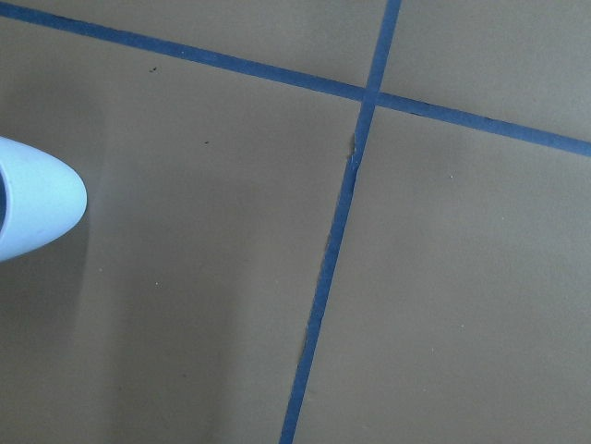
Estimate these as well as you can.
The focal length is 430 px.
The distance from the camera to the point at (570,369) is 328 mm.
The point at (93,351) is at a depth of 326 mm.
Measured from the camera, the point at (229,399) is 328 mm away.
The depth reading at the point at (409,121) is 316 mm.
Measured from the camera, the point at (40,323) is 324 mm away.
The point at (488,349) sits 327 mm from the camera.
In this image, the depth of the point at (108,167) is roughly 317 mm.
